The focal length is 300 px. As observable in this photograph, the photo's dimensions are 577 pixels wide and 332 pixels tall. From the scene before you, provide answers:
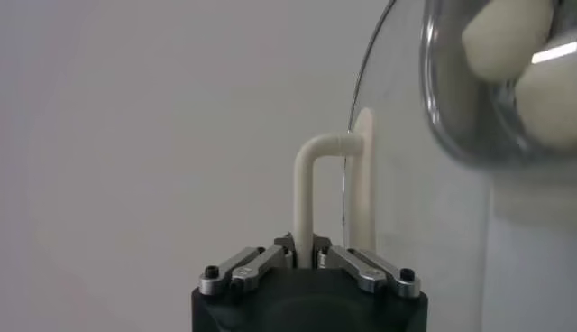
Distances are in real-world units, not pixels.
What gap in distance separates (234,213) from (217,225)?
3.7 centimetres

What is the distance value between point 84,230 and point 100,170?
110 millimetres

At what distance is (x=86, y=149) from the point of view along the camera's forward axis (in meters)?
0.520

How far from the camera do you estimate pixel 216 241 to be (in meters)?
0.518

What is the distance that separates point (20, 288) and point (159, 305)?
0.811 feet

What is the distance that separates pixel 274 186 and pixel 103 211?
0.999 feet

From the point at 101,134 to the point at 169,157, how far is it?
0.420 feet

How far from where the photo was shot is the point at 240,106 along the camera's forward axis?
52.0 cm

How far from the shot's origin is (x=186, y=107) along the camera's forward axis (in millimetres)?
520

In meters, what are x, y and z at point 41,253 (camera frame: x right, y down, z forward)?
(-0.439, 0.151, 0.519)

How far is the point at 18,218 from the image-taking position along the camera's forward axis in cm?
52.0

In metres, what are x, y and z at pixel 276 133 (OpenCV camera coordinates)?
(-0.024, -0.060, 0.520)

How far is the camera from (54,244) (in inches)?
20.41

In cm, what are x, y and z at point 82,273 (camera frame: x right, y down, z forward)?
(-36.4, 18.7, 51.5)

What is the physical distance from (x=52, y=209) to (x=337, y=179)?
50.5cm

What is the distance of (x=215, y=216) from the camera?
51.8cm

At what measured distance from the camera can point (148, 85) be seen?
522 mm

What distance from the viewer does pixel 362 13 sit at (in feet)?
1.700
